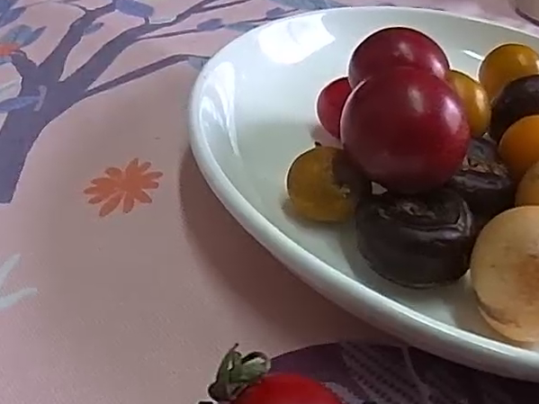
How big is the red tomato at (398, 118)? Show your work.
Physical size: about 3.9 cm
Opposite edges: (377, 77), (435, 188)
Size in pixels = sqrt((435 - 377)^2 + (188 - 77)^2) = 125 px
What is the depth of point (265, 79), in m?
0.244
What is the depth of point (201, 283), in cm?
18.4
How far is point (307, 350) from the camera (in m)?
0.165
